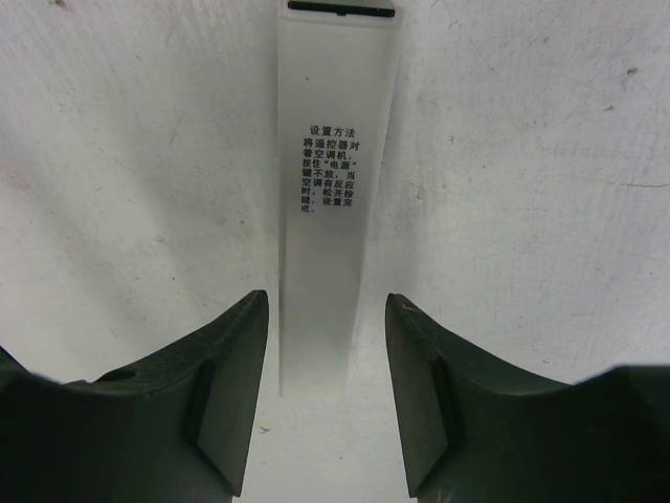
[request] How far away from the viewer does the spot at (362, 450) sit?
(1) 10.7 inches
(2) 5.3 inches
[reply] 1
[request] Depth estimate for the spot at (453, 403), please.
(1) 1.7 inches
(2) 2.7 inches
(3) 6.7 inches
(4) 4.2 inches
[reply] 2
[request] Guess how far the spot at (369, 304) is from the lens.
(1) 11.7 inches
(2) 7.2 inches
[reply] 2
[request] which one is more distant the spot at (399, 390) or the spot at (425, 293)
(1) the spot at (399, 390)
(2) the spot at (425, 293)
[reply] 2
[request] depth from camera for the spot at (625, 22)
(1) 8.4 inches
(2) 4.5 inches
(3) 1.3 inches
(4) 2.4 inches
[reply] 2
